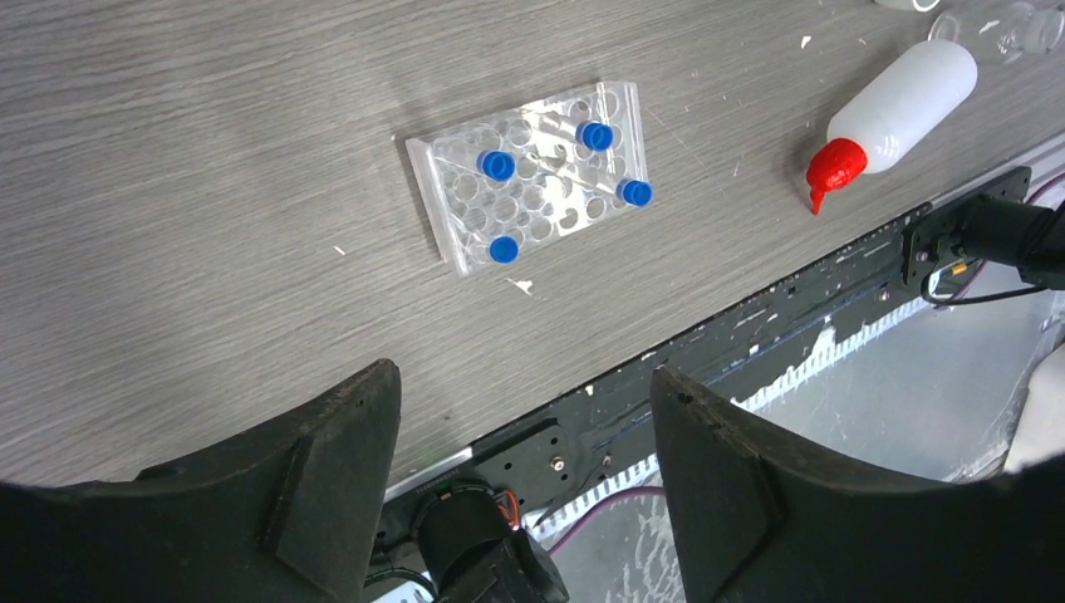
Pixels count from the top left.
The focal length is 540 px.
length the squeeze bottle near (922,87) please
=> about 15 cm
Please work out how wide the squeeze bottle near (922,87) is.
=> about 6 cm
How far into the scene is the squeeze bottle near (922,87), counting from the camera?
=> about 40 cm
